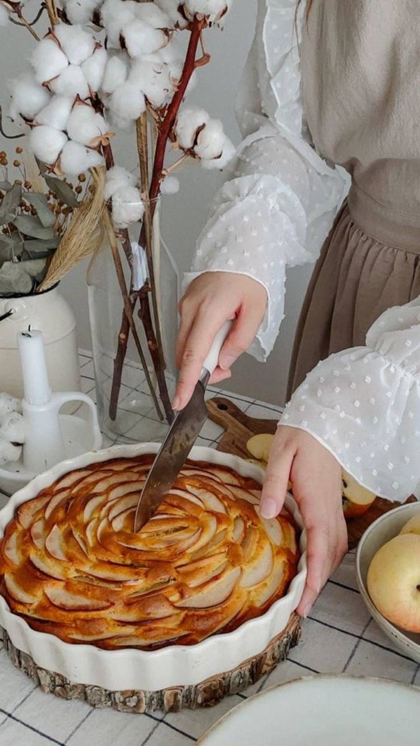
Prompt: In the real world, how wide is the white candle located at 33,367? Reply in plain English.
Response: From the image, the width of the white candle located at 33,367 is estimated at 2.4cm.

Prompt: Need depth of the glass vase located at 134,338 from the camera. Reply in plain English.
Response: The camera is separated from the glass vase located at 134,338 by 128.7cm.

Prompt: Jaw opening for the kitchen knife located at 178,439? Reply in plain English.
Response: Edge to edge, the kitchen knife located at 178,439 spans 2.4cm.

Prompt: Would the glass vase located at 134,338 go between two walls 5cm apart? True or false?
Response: False.

